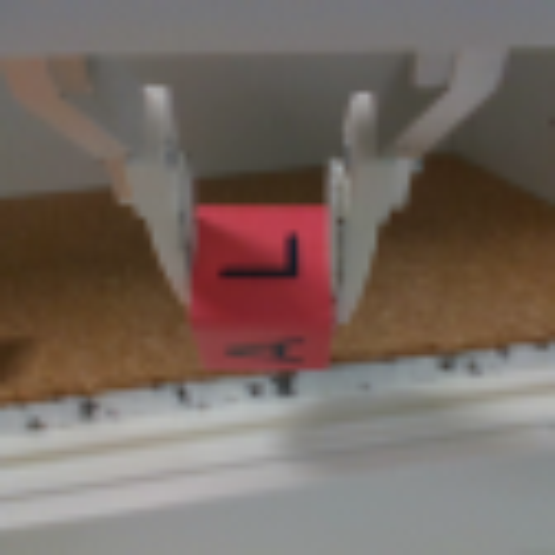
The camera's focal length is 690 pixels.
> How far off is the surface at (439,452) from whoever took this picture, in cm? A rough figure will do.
21 cm, roughly.
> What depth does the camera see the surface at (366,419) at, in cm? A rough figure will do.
About 23 cm.
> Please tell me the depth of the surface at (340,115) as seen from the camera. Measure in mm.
Roughly 522 mm.
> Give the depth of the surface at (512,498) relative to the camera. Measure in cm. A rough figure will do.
The depth is 21 cm.
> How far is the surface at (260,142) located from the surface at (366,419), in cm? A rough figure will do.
Around 33 cm.
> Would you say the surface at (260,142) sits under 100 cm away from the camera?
Yes
